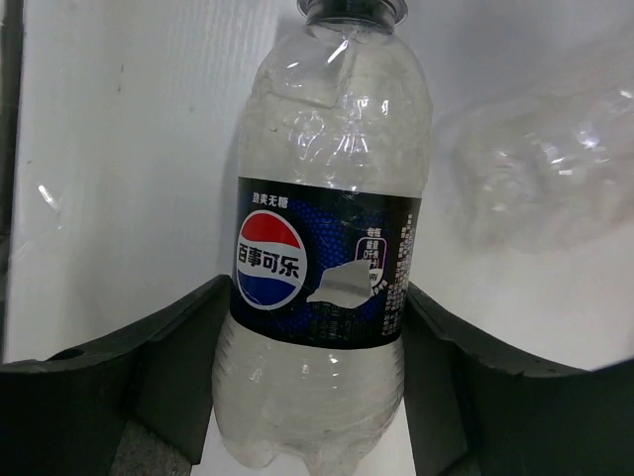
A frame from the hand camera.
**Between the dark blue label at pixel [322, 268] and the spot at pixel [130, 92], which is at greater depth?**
The spot at pixel [130, 92].

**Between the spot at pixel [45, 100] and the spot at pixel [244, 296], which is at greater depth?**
The spot at pixel [45, 100].

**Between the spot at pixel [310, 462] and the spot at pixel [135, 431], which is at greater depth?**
The spot at pixel [310, 462].

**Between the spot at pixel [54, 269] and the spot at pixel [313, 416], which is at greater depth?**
The spot at pixel [54, 269].

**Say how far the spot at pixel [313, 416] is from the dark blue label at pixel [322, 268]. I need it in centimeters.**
Around 4.2 centimeters.

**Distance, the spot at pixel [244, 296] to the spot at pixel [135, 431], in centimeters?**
Around 4.5 centimeters.

